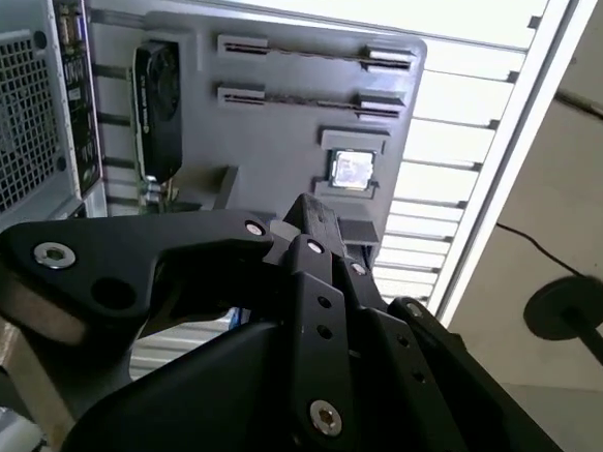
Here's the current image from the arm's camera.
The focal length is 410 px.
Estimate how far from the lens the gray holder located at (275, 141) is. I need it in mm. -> 350 millimeters
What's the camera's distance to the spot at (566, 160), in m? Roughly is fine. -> 1.25 meters
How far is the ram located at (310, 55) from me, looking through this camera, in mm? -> 312 millimeters
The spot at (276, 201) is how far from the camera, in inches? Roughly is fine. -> 15 inches
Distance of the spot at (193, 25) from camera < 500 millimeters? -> yes
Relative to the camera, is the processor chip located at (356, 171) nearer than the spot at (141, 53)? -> no
